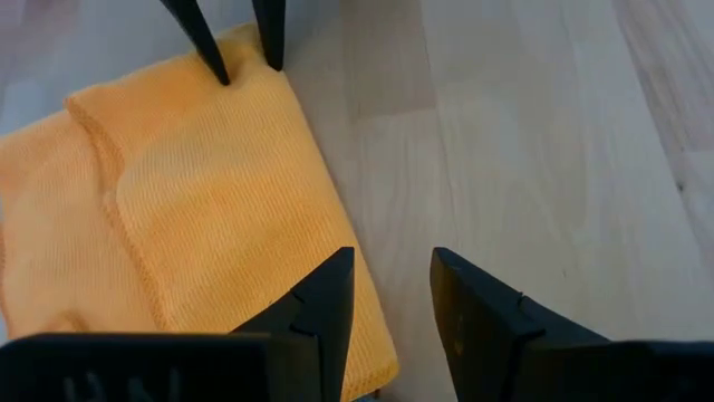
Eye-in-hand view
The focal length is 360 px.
(1) Should the end effector go left or right so it's aligned with the orange towel located at 174,216?
Solution: Left
(2) Tool tip moves 5.4 centimeters along its heading. Still short of the orange towel located at 174,216 afterwards? Answer yes or no.
Solution: Yes
